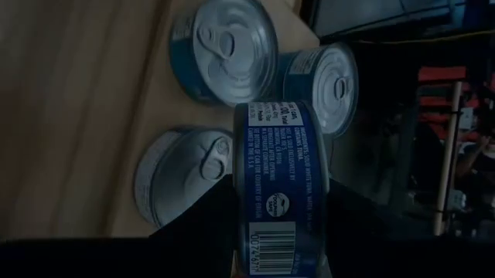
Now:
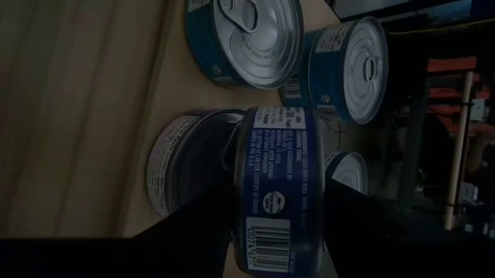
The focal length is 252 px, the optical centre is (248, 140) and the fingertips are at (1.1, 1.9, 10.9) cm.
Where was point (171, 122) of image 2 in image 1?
[157, 138]
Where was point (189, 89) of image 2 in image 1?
[174, 107]
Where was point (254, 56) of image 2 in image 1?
[231, 80]
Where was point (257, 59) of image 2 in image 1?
[233, 82]
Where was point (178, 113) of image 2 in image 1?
[164, 130]
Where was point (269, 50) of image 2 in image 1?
[245, 73]
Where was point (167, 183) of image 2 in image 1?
[152, 190]
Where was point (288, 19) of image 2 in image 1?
[264, 45]
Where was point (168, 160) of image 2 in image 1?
[153, 170]
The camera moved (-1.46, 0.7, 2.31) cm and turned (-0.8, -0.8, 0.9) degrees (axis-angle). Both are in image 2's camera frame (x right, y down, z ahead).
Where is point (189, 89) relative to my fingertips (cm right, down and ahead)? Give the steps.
Same point in image 1: (174, 107)
Lens distortion: small
With the camera's turn undone = (174, 107) rotated by (0.8, 0.8, -0.9) degrees = (177, 105)
Shift in y = 105 − 89 = 16 px
Pixels from centre = 105 − 140 = -35 px
Depth = (focal length × move down − pixels from centre × move ahead) ÷ shift = (252 × 0.7 − (-35) × 2.31) ÷ 16 = (176.4 − (-80.85)) ÷ 16 = 257.25 ÷ 16 = 16.1 cm
Right of the camera = (x − centre x) × depth ÷ focal length = (189 − 248) × 16.1 ÷ 252 = -3.8 cm
Down from the camera = (y − centre y) × depth ÷ focal length = (89 − 140) × 16.1 ÷ 252 = -3.3 cm
From the fingertips = (right, down, depth) − fingertips = (-3.8, -3.3, 16.1) − (1.1, 1.9, 10.9) = (-4.9, -5.2, 5.2) cm
Between the fingers? no
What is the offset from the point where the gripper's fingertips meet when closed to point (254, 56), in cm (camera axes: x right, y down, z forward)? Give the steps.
Same point in image 1: (231, 80)
Lens distortion: small
With the camera's turn undone = (231, 80) rotated by (0.8, 0.8, -0.9) degrees = (234, 77)
Shift in y = 77 − 56 = 21 px
Pixels from centre = 77 − 140 = -63 px
Depth = (focal length × move down − pixels from centre × move ahead) ÷ shift = (252 × 0.7 − (-63) × 2.31) ÷ 21 = (176.4 − (-145.53)) ÷ 21 = 321.93 ÷ 21 = 15.3 cm
Right of the camera = (x − centre x) × depth ÷ focal length = (254 − 248) × 15.3 ÷ 252 = 0.4 cm
Down from the camera = (y − centre y) × depth ÷ focal length = (56 − 140) × 15.3 ÷ 252 = -5.1 cm
From the fingertips = (right, down, depth) − fingertips = (0.4, -5.1, 15.3) − (1.1, 1.9, 10.9) = (-0.7, -7.0, 4.4) cm
Between the fingers? no
